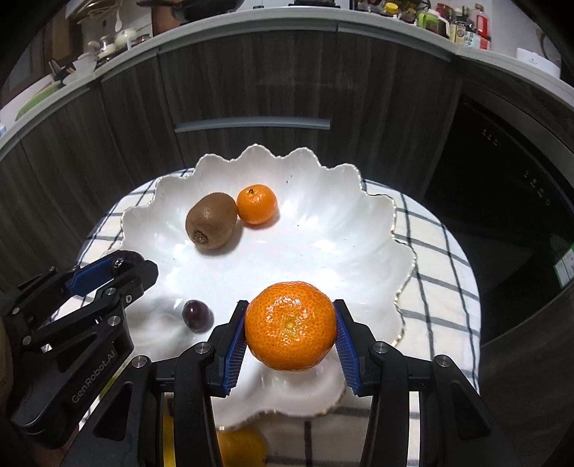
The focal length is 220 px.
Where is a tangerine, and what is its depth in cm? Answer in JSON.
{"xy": [291, 320], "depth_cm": 9.1}
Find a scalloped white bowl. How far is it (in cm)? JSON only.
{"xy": [329, 237], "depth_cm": 24.0}
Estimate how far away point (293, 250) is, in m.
0.239
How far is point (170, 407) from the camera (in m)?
0.133
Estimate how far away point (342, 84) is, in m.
0.516
